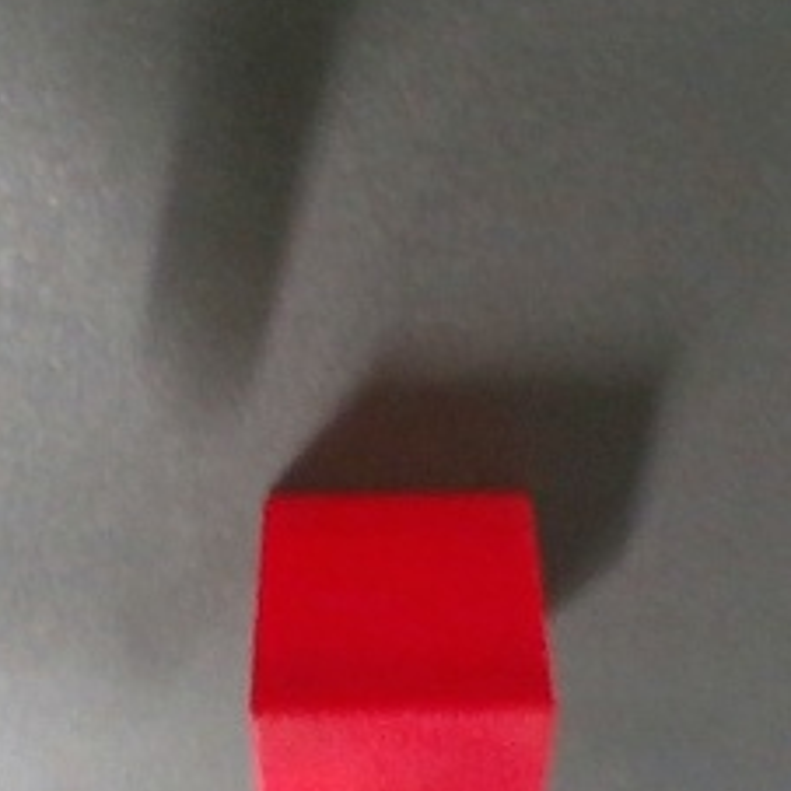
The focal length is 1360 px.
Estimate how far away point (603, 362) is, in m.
0.168
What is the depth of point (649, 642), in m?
0.205
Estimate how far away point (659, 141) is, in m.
0.148
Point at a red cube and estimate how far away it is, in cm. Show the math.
Position in the image: (407, 726)
Edges: (250, 682), (554, 682)
Span in pixels = 554 - 250 = 304 px
Real span: about 3.4 cm
Depth = focal length * real span / span in pixels = 1360 * 3.4 / 304 = 15.2 cm
